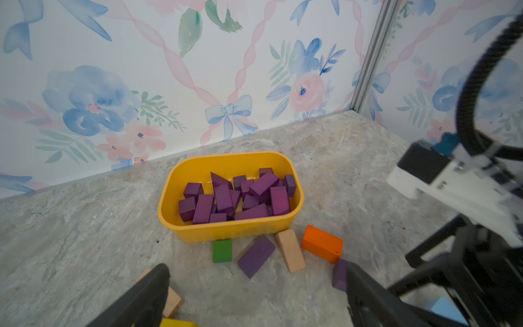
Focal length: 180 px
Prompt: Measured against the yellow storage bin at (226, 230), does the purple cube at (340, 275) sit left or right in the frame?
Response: Right.

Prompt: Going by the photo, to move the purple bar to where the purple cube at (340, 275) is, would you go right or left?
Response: Right.

